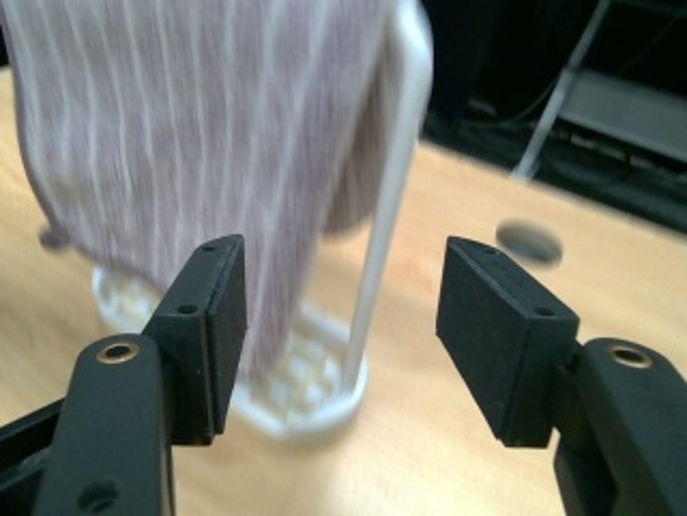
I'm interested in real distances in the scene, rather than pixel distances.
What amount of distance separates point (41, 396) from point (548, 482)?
254mm

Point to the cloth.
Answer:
[196, 130]

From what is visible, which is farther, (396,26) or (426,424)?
(426,424)

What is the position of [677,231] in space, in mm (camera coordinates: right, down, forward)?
(1044, -85, 1545)

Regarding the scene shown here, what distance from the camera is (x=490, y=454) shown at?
237mm

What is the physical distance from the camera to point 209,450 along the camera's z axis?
218 mm

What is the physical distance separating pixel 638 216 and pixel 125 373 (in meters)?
1.81

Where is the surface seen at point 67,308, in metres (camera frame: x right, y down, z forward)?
(-0.164, 0.030, 0.265)

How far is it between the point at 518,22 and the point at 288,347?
6.078 ft

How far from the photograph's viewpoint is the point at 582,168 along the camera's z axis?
1761 mm

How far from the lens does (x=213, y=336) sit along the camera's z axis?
0.07m

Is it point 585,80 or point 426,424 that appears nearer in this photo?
point 426,424

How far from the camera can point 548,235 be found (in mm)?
376

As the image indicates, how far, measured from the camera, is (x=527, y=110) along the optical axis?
6.050 ft

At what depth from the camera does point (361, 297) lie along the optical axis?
0.590 ft

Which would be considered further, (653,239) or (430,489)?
(653,239)

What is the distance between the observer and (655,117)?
136.7 cm

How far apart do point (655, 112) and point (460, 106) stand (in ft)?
1.72
